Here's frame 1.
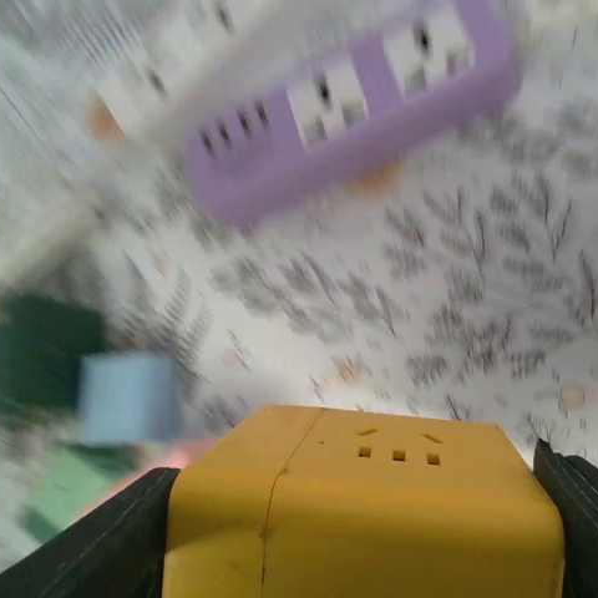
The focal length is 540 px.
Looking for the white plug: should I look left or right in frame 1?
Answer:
right
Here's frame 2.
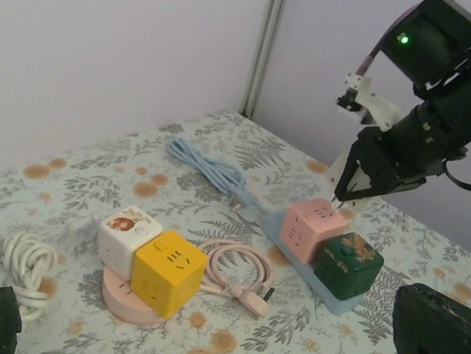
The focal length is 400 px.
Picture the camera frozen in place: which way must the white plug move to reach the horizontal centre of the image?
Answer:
right
